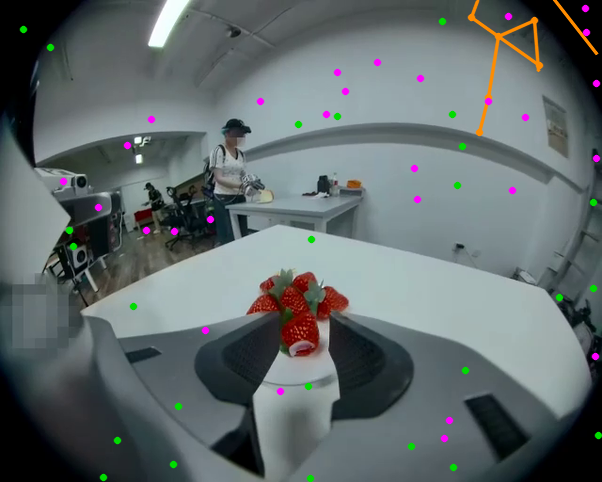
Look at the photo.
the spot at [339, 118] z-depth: 1.22 m
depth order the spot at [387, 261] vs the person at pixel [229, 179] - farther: the person at pixel [229, 179]
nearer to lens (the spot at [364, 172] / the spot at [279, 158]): the spot at [364, 172]
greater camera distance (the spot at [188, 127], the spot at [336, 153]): the spot at [188, 127]
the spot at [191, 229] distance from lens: 2.18 m
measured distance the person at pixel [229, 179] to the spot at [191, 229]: 1.66 m
